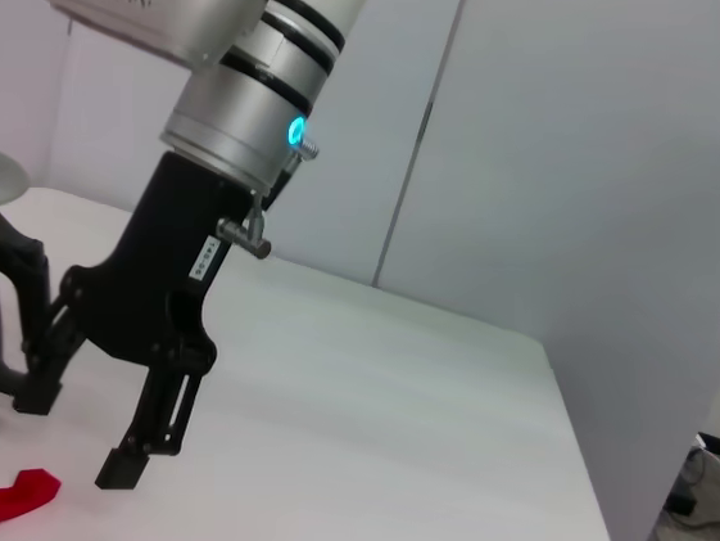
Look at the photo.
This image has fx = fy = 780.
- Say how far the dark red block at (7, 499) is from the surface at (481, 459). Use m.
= 0.322
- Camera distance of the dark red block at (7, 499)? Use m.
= 0.382
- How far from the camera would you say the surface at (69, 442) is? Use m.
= 0.454
